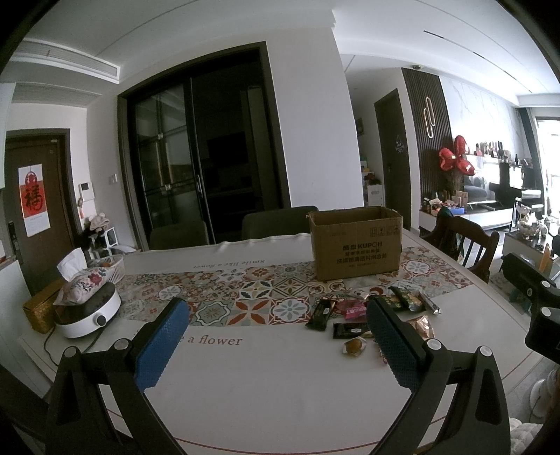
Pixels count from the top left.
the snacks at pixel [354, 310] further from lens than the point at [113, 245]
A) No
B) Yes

A)

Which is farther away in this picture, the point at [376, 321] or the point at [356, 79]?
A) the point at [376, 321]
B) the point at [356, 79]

B)

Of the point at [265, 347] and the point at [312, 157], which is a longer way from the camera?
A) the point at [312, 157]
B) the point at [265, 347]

A)

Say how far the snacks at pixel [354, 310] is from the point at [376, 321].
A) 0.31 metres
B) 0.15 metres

A)

